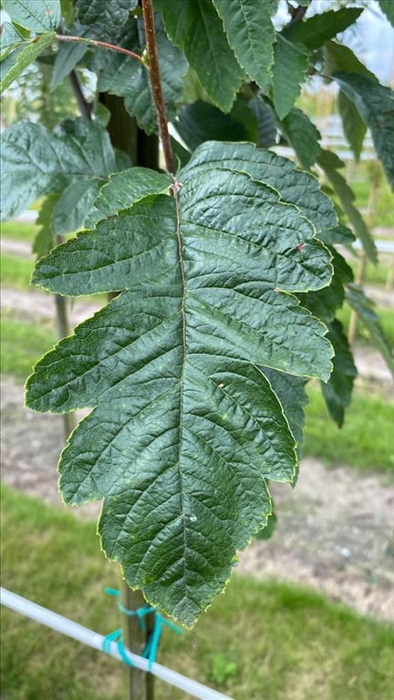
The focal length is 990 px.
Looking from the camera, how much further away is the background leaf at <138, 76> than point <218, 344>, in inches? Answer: The depth gap between point <218, 344> and the farther background leaf at <138, 76> is 2.6 inches.
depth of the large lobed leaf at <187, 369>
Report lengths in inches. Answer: The distance between the lens and the large lobed leaf at <187, 369> is 11.6 inches.
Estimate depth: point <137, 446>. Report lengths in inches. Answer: Relative to the camera, point <137, 446> sits at a depth of 11.5 inches.
